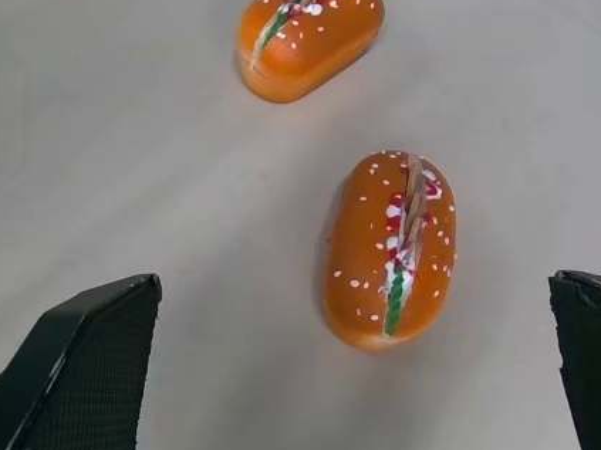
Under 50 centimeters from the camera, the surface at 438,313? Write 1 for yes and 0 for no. 1
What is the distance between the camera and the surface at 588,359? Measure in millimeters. 84 millimeters
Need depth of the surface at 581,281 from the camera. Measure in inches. 4 inches
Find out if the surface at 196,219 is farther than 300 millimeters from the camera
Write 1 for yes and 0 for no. 0
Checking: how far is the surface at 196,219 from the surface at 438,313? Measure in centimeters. 10 centimeters
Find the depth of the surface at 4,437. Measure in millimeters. 57 millimeters
